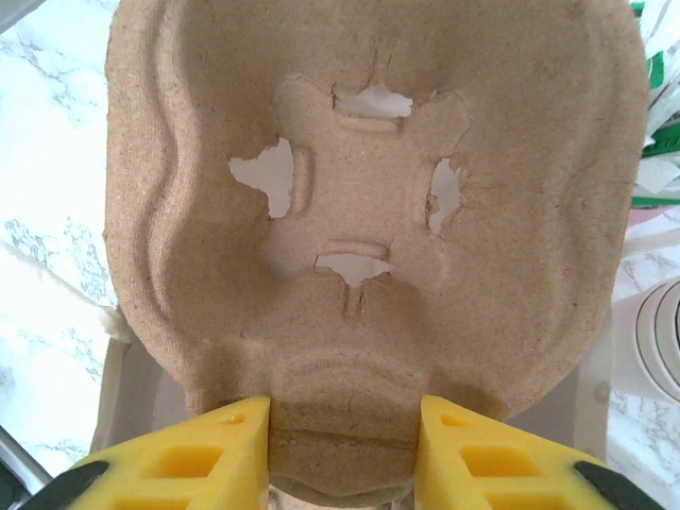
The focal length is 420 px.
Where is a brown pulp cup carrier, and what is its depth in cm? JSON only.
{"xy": [372, 160], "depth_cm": 11.0}
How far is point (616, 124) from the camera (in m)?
0.077
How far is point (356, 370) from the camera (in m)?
0.090
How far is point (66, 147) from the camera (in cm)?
39.5
